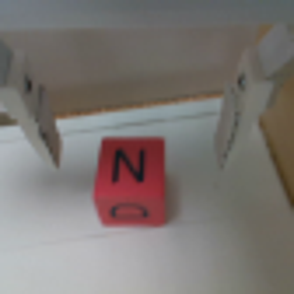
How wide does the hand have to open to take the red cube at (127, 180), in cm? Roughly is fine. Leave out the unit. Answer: 3
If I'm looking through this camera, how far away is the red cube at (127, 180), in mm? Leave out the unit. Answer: 193
